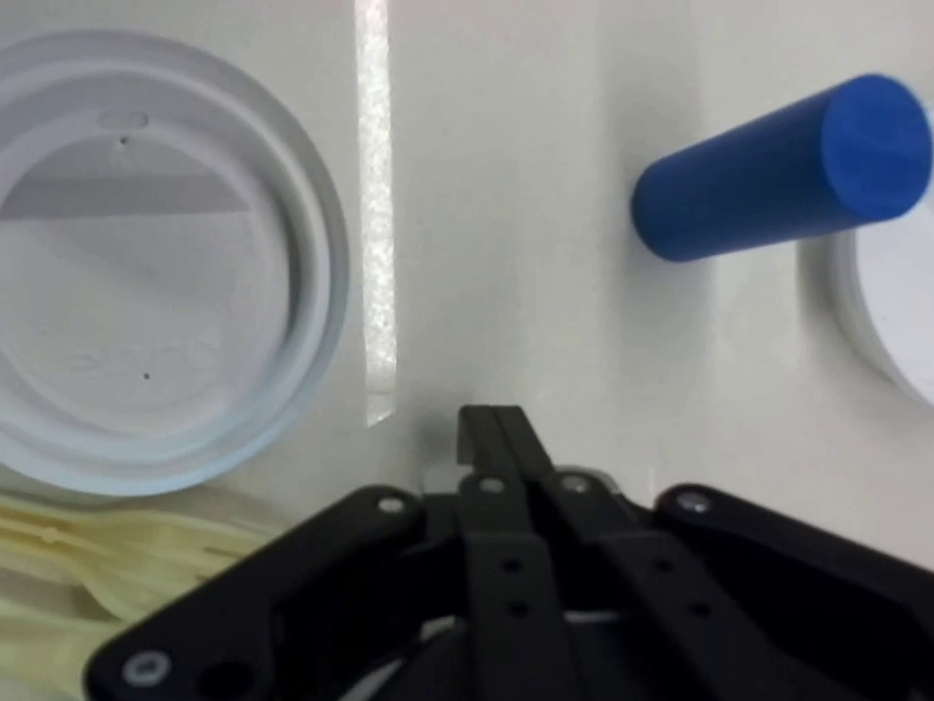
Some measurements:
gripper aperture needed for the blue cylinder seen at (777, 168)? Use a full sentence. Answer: From the image, the width of the blue cylinder seen at (777, 168) is estimated at 2.8 cm.
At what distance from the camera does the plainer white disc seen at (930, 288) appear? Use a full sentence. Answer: The plainer white disc seen at (930, 288) appears at a camera distance of 22.1 cm.
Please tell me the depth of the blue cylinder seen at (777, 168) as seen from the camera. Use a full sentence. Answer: The blue cylinder seen at (777, 168) has a depth from the camera of 15.1 cm.
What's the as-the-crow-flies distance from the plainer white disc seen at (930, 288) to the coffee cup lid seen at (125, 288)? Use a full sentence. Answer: The direct distance between the plainer white disc seen at (930, 288) and the coffee cup lid seen at (125, 288) works out to 23.4 cm.
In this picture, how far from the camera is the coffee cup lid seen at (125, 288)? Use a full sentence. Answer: The coffee cup lid seen at (125, 288) sits 16.5 cm from the camera.
